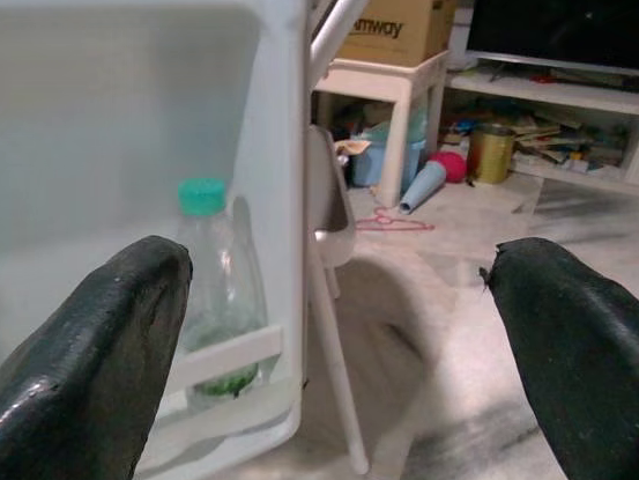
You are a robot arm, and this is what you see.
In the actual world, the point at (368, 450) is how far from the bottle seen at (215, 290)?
52 cm.
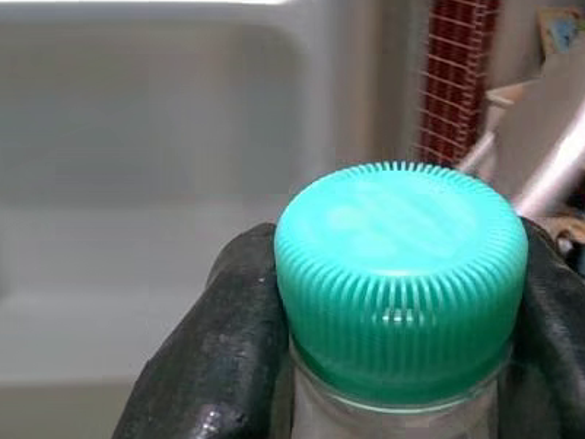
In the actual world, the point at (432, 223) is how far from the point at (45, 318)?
37 cm.
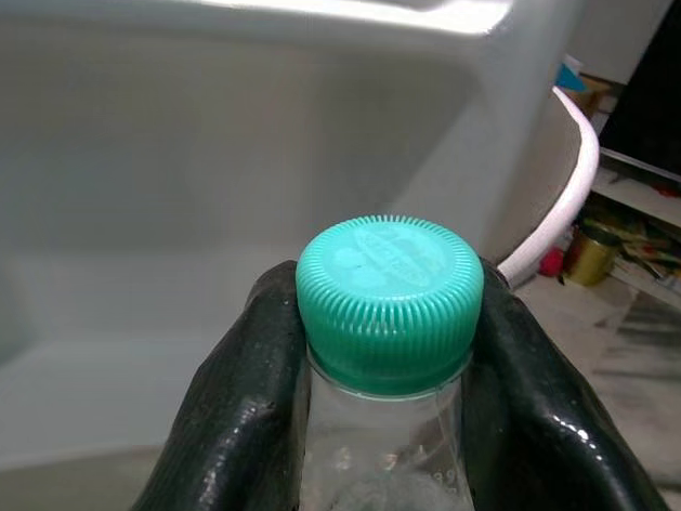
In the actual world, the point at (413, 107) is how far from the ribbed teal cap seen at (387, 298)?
13 cm.
